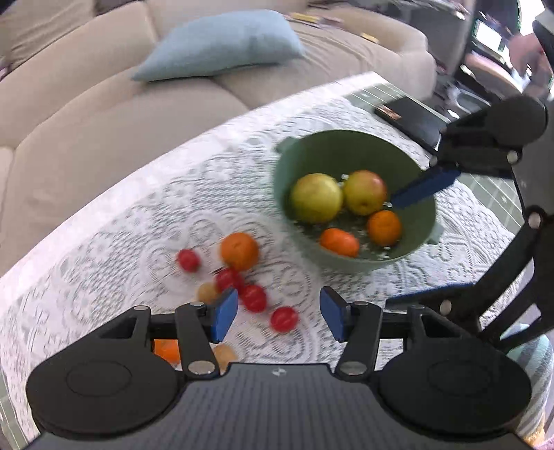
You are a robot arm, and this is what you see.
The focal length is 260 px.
which is deeper the black book seen at (412, 121) or the green bowl seen at (387, 154)
Answer: black book
which is deeper the blue cushion seen at (222, 45) or the point at (426, 153)
Answer: blue cushion seen at (222, 45)
which is deeper the point at (189, 249) or the beige sofa seen at (104, 104)
Answer: beige sofa seen at (104, 104)
which is deeper the point at (439, 322) or the point at (429, 397)
Answer: point at (439, 322)
what depth is the point at (300, 201) at
(Unit: cm) Leave out the unit.
Answer: 29.7
